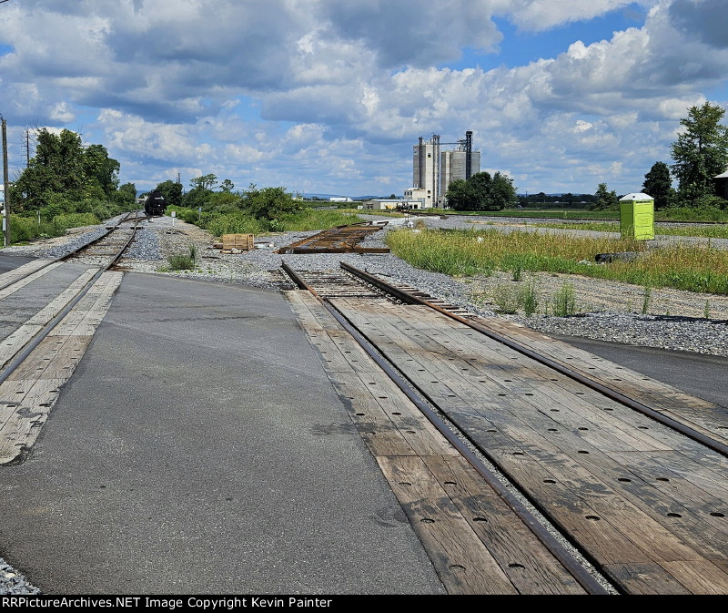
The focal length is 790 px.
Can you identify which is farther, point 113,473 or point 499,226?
point 499,226

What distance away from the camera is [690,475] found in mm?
5023

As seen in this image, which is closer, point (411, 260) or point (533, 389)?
point (533, 389)

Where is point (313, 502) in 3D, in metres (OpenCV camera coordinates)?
(-0.29, 1.11, 4.51)

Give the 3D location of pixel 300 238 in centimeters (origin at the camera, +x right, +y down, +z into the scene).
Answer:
(-322, -348, 4031)

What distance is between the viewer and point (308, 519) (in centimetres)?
424

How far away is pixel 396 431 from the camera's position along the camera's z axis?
19.5 feet

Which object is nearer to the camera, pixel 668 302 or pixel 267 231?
pixel 668 302

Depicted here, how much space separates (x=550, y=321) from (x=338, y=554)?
29.8 feet

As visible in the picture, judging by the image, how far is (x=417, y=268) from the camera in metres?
22.8

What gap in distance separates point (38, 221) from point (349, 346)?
136 ft

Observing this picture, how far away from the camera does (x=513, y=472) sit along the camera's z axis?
5.01 metres

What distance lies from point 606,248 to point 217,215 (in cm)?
3686

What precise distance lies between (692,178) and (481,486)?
72833 millimetres

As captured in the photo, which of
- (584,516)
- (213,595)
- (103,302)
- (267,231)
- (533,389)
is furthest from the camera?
(267,231)

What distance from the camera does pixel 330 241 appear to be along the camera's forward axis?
3506 cm

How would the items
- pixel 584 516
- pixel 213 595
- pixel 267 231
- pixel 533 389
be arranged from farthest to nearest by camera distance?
1. pixel 267 231
2. pixel 533 389
3. pixel 584 516
4. pixel 213 595

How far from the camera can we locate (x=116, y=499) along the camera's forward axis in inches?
177

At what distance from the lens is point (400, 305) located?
1370cm

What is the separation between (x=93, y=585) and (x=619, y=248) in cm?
2544

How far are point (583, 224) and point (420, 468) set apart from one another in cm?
4772

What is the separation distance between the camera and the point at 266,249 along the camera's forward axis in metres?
31.8

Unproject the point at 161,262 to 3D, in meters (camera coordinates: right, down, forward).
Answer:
(-6.16, -1.33, 24.08)
